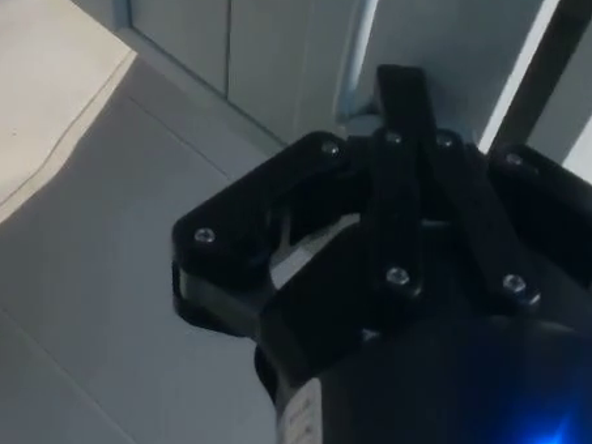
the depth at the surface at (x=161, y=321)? 120 centimetres from the camera.
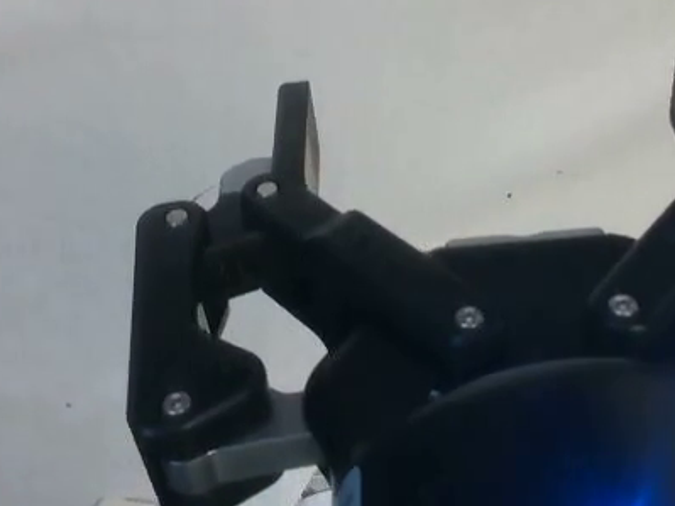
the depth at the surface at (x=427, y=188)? 65 centimetres from the camera.
